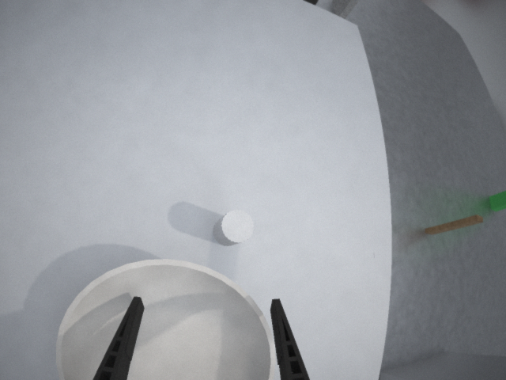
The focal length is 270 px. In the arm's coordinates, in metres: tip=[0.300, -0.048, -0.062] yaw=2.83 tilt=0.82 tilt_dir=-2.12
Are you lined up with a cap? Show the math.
Cap: pixel (233, 228)
Spot straight below the gripper: (201, 302)
Gap right in the image ≈ 0.015 m
Gap up in the image ≈ 0.043 m
Image right, in the arm's axes = (cos(yaw), sin(yaw)) = (cos(2.83), sin(2.83)) = (-0.952, 0.307)
Image up, in the arm's axes = (-sin(yaw), cos(yaw)) = (-0.307, -0.952)
Move = gap right × image right + gap up × image up = 0.015 × (-0.952, 0.307) + 0.043 × (-0.307, -0.952) = (-0.027, -0.036) m
Target = tip + move = (0.300, -0.048) + (-0.027, -0.036) = (0.273, -0.084) m
Distance to move = √((-0.027)² + (-0.036)²) = 0.045 m
Lined up (within 0.02 m)? 0.045 ≥ 0.02, so no
